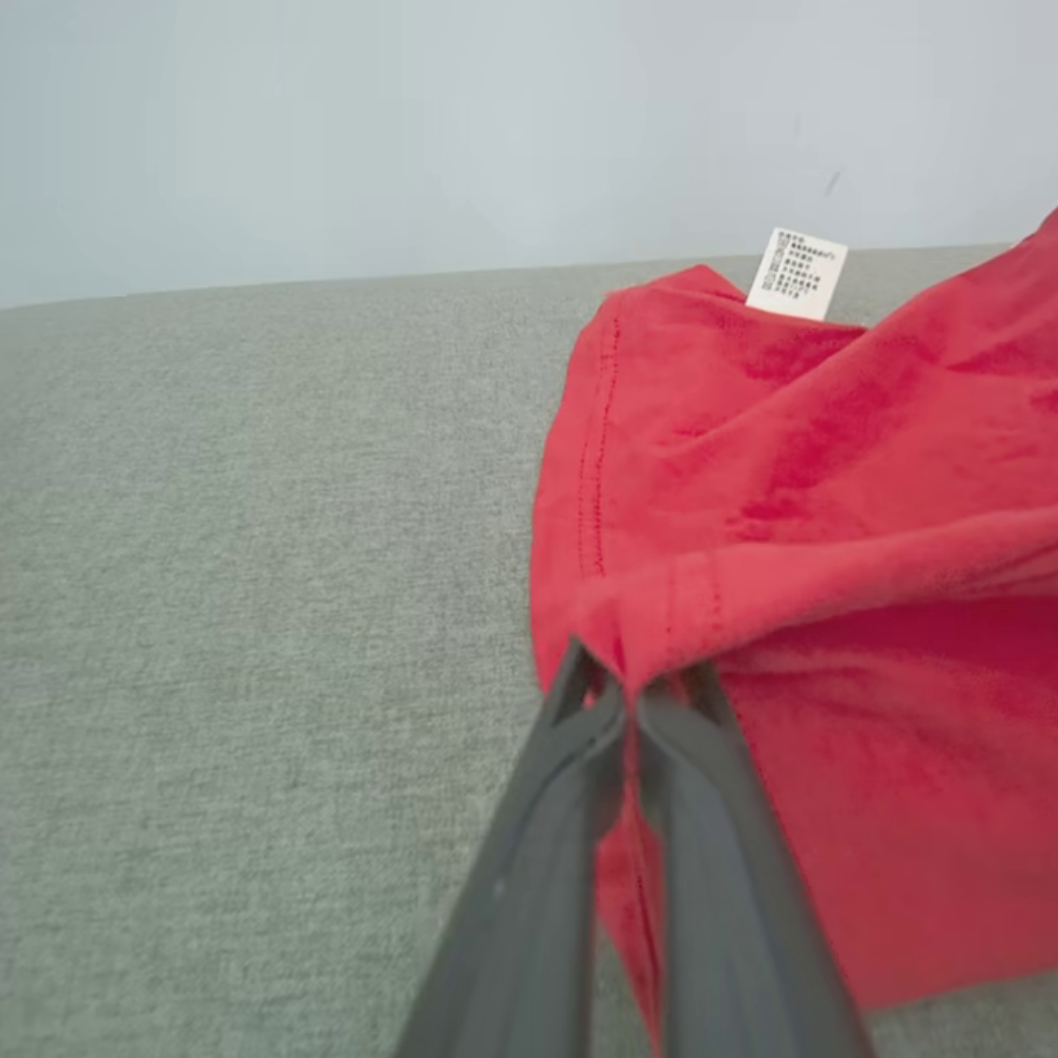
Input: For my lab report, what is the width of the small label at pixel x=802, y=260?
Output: Around 26 mm across.
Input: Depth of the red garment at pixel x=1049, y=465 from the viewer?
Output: It's roughly 212 mm from the lens.
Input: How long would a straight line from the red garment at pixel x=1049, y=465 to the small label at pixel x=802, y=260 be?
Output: Straight line: 103 mm.
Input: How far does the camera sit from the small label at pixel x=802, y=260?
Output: Close to 247 mm.
